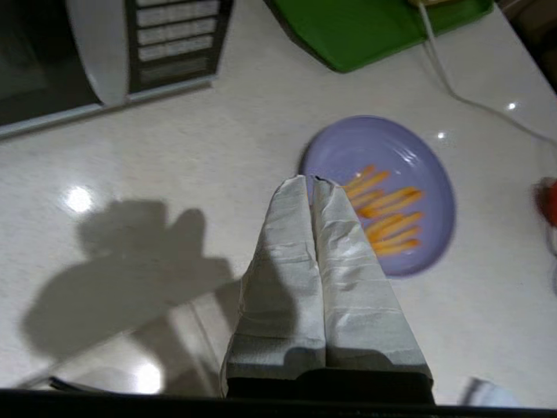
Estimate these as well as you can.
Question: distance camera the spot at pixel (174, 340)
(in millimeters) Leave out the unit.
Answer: 339

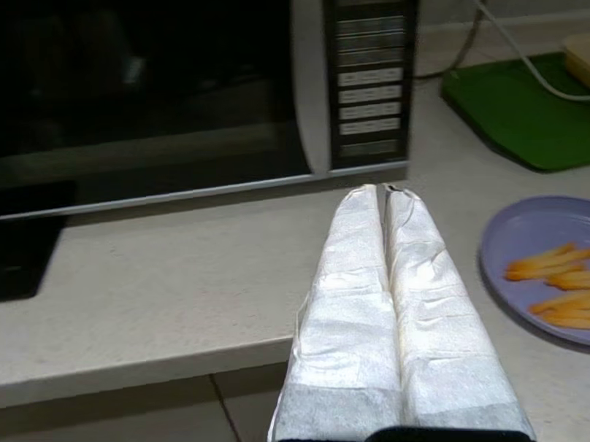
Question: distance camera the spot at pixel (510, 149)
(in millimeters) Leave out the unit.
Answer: 589

